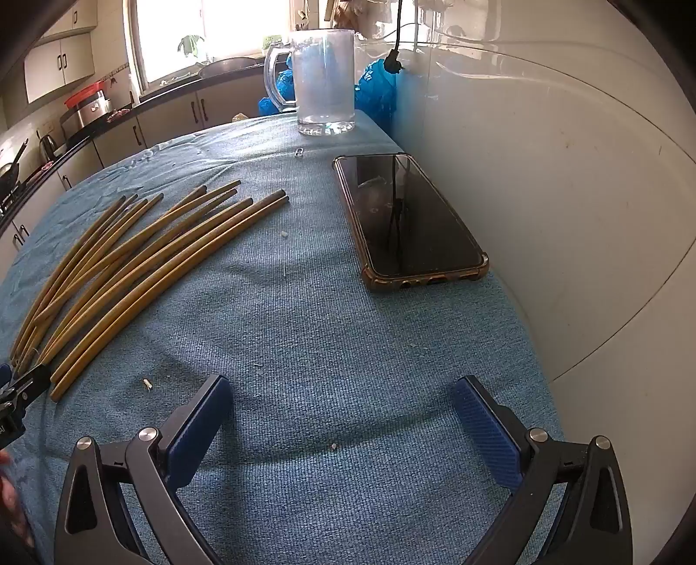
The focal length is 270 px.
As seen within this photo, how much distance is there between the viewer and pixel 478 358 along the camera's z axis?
127mm

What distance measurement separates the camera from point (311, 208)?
20.2 cm

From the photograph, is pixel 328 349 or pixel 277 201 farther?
pixel 277 201

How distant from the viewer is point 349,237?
7.15 inches

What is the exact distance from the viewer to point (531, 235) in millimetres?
220

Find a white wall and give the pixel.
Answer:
(564,194)

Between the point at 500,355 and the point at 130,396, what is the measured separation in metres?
0.20

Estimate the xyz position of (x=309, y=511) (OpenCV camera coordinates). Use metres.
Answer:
(-0.014, 0.085, 0.082)

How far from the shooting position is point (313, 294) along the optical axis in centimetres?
15.1

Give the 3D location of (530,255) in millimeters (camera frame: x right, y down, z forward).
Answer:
(197, -47, 227)

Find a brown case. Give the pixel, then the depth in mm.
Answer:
(373, 281), 148 mm

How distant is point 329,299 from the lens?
0.15 meters

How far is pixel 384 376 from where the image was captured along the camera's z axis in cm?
12.2

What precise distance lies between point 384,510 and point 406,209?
0.19 m

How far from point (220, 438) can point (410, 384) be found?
0.09m

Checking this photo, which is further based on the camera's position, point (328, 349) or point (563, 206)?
point (563, 206)

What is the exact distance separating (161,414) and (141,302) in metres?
0.08

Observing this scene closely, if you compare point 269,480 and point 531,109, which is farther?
point 531,109

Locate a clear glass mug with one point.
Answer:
[324,78]

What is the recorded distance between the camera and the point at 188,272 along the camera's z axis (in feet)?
0.52
